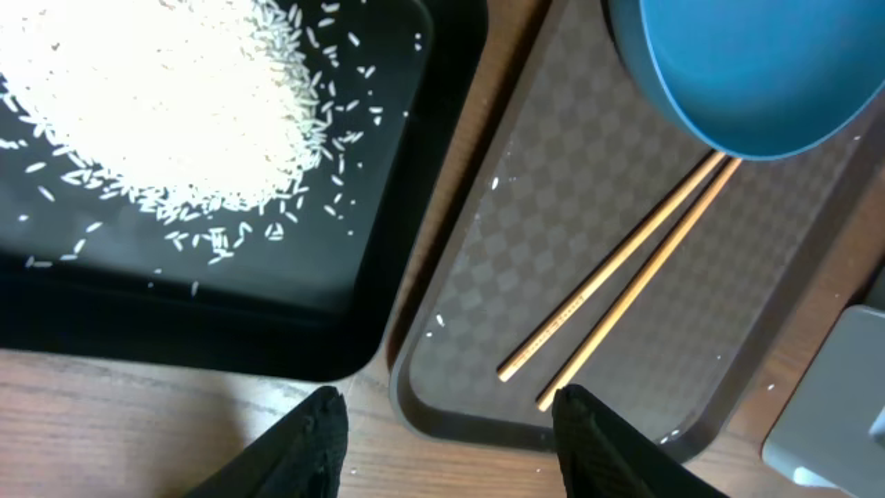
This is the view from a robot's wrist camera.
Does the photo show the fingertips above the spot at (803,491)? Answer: yes
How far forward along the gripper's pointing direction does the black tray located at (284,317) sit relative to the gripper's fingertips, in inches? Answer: 4.8 in
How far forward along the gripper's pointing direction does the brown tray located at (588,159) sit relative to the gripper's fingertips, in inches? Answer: 7.3 in
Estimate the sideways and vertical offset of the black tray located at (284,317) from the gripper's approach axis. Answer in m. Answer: 0.083 m to the left, then 0.061 m down
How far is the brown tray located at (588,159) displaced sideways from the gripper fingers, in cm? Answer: 8.3 cm to the right
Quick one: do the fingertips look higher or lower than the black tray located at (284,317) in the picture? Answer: lower
